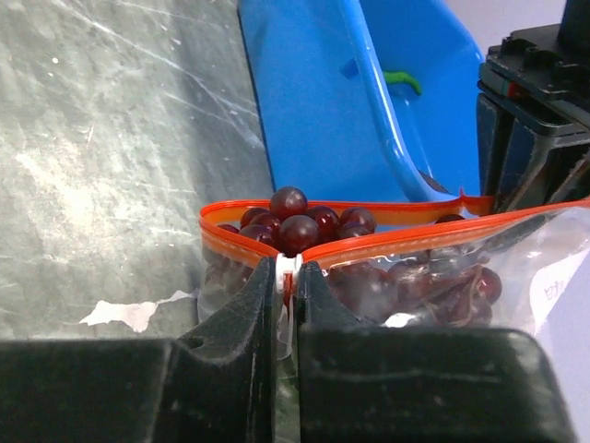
How much farther off is the spot at pixel (242, 38) than the spot at pixel (135, 217)? Tell me briefly. Answer: Just about 14.2 cm.
Range to the spot at pixel (112, 266)? Tell me briefly. Answer: Depth: 21.4 cm.
Could you check which is nearer to the camera, the spot at pixel (432, 116) or the spot at pixel (538, 108)? Tell me briefly. Answer: The spot at pixel (538, 108) sits closer.
